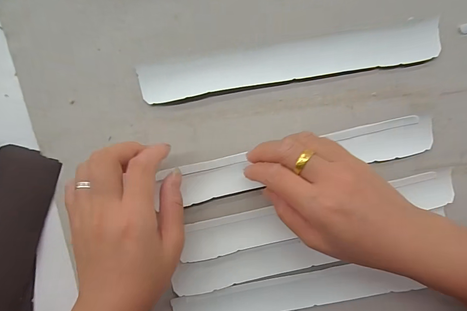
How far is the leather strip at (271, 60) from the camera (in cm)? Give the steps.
Endpoints: (139, 87), (439, 39)
Actual size: about 26.3 cm
Apparent size = sqrt((439 - 139)^2 + (87 - 39)^2) = 304 px
Focal length: about 280 px
Distance from the camera = focal length * actual size / apparent size = 280 * 26.3 / 304 = 24.2 cm
